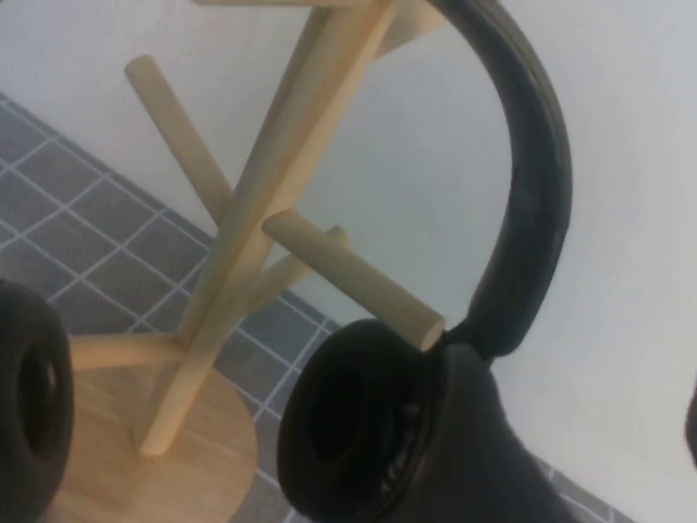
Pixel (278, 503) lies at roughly 43 cm from the camera.
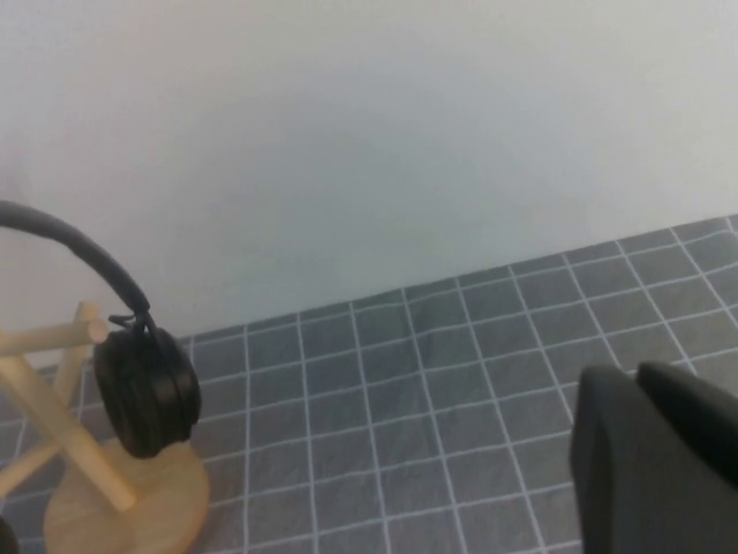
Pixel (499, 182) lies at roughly 58 cm from the camera.
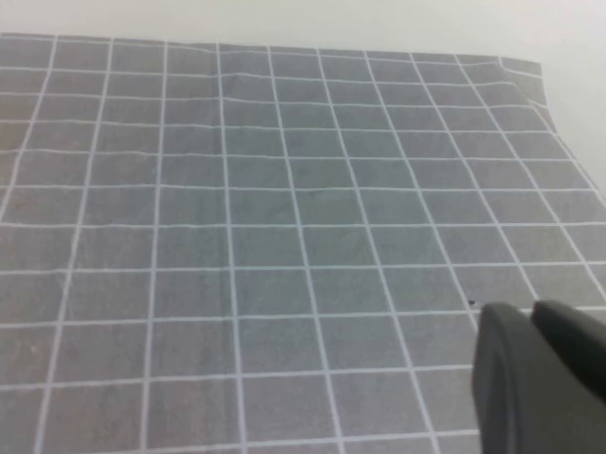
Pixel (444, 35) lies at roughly 66 cm from the camera.
